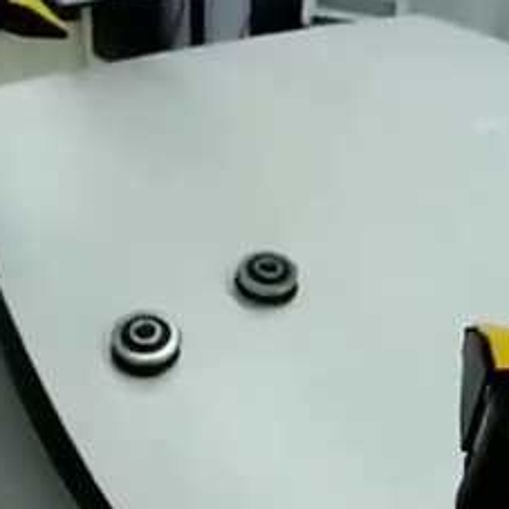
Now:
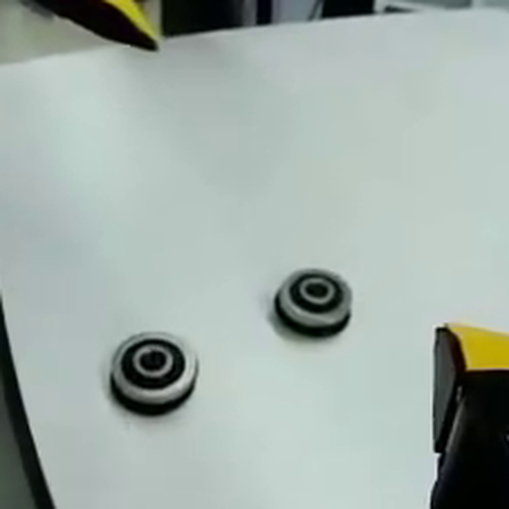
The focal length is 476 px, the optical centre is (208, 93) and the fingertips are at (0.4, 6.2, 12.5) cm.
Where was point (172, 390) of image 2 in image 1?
[163, 354]
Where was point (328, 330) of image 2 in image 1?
[280, 299]
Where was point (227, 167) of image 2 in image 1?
[179, 173]
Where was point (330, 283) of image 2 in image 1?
[279, 261]
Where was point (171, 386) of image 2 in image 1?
[161, 351]
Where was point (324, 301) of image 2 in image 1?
[274, 275]
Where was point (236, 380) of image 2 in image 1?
[208, 344]
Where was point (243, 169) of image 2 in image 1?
[193, 174]
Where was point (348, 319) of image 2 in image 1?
[296, 289]
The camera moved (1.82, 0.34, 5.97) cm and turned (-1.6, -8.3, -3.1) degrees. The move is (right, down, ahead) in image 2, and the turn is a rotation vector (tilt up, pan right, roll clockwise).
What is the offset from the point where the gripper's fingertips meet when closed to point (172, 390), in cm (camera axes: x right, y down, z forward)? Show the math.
Match in image 1: (163, 354)
Lens distortion: too large to triangulate
Depth by eye ~ 18.7 cm
Right of the camera ~ -1.6 cm
Down from the camera ~ 13.6 cm
Offset = (right, down, depth) - fingertips = (-1.6, 13.6, 18.7) - (0.4, 6.2, 12.5) = (-2.0, 7.4, 6.2) cm
Would closing now pinch that exact spot? no
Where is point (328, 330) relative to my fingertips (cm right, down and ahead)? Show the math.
Match in image 1: (280, 299)
Lens distortion: too large to triangulate
Depth by eye ~ 23.0 cm
Right of the camera ~ 6.5 cm
Down from the camera ~ 12.9 cm
Offset = (right, down, depth) - fingertips = (6.5, 12.9, 23.0) - (0.4, 6.2, 12.5) = (6.1, 6.7, 10.5) cm
Would closing now pinch that exact spot? no
